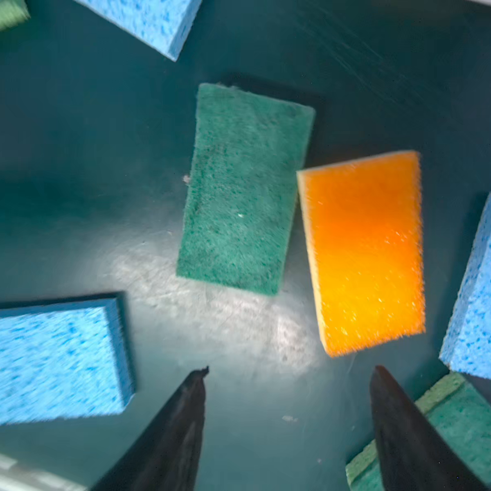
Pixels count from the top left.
Prompt: Report fingertip-to-orange sponge @ <363, 251> range. Answer in m.
Response: Around 0.104 m

Prompt: Report fingertip-to-green sponge @ <244, 191> range. Answer in m.
Response: Around 0.112 m

